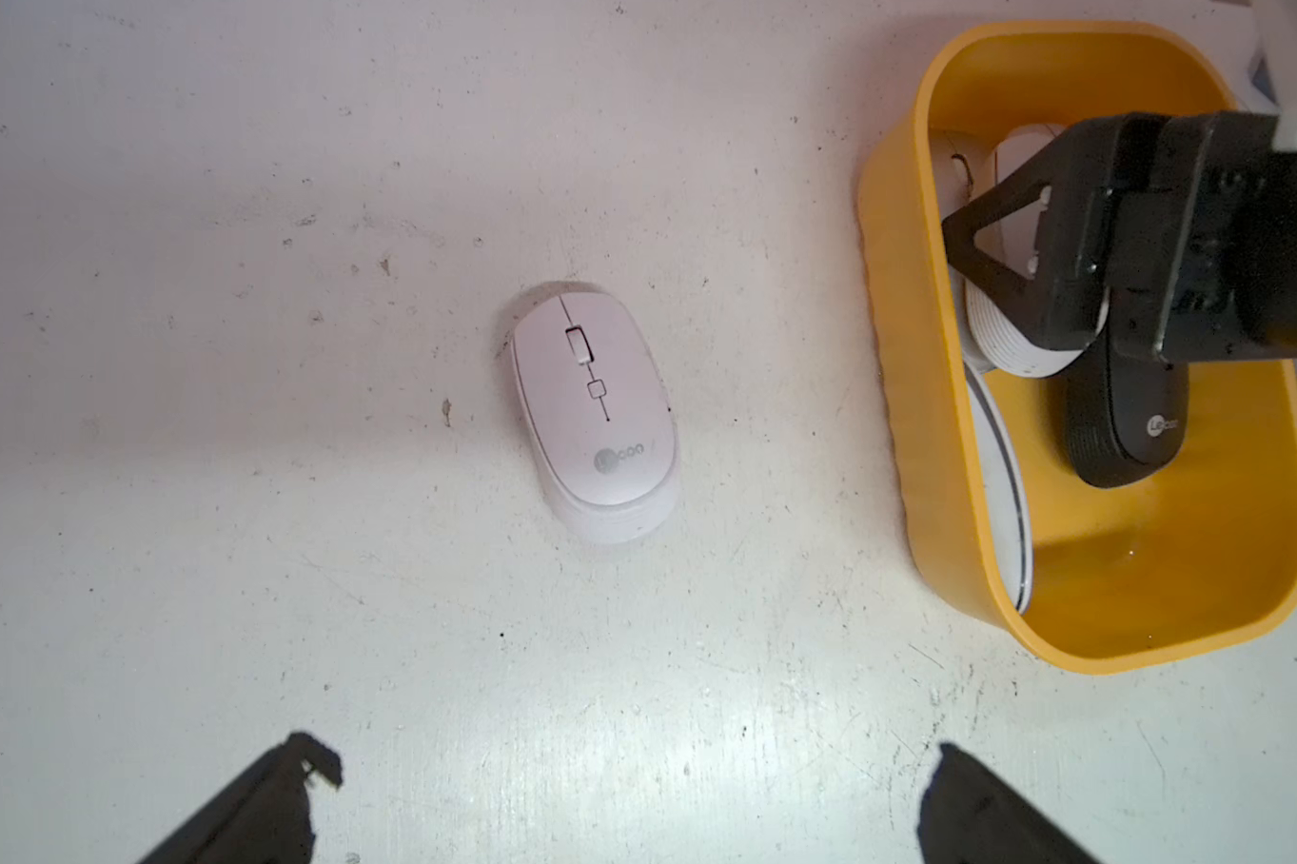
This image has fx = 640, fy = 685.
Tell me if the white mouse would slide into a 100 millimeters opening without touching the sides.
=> yes
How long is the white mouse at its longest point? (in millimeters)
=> 98 millimeters
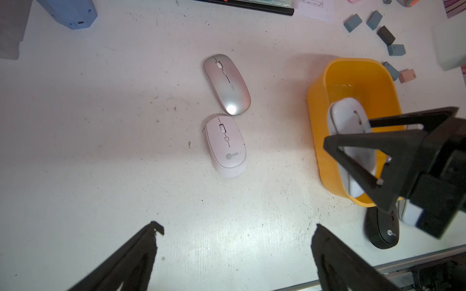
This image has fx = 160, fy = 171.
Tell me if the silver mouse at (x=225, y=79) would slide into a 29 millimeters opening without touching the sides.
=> no
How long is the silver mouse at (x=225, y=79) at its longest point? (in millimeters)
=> 111 millimeters
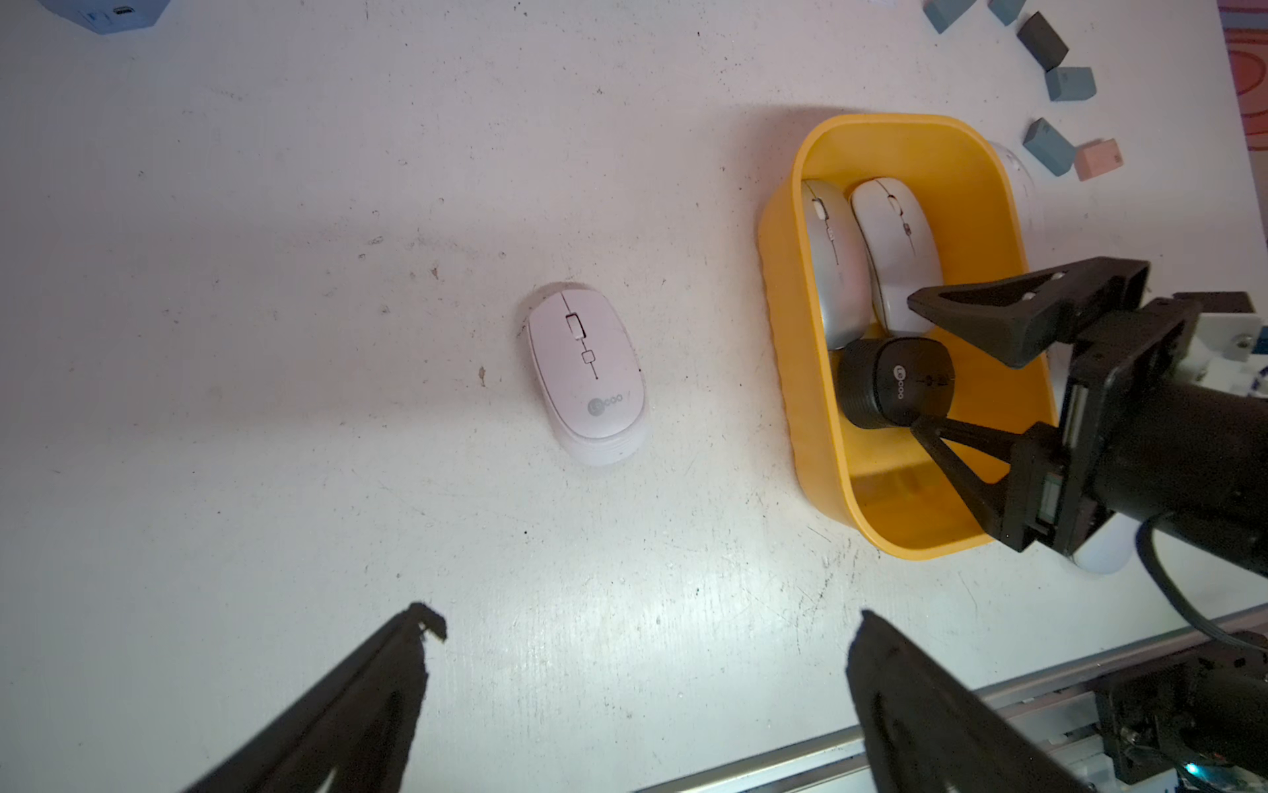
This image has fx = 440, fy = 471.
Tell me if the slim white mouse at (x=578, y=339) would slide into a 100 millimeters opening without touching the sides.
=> yes
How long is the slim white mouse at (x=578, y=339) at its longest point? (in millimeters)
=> 99 millimeters
